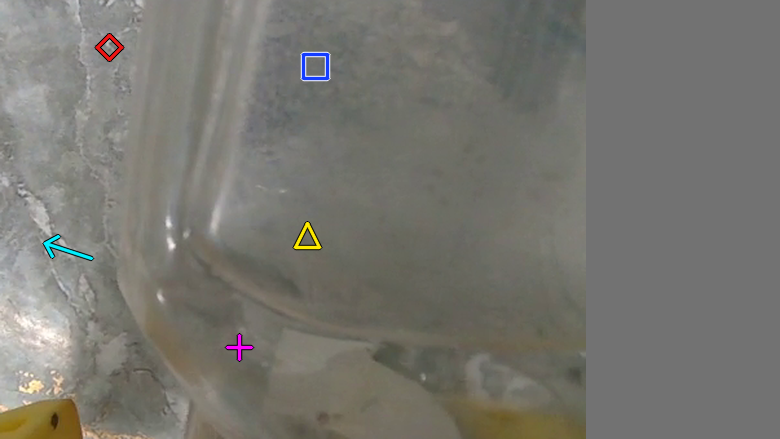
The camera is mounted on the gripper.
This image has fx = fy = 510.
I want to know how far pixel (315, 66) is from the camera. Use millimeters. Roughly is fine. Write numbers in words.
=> Ninety-three millimetres.
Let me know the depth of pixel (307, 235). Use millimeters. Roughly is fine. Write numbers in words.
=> Ninety-seven millimetres.
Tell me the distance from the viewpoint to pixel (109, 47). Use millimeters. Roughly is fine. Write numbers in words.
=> Ninety-two millimetres.
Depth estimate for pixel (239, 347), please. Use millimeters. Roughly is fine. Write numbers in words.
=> Ninety-seven millimetres.
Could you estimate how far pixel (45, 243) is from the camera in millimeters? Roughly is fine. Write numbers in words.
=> Ninety-seven millimetres.
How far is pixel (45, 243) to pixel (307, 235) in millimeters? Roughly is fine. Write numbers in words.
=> Fifty-two millimetres.
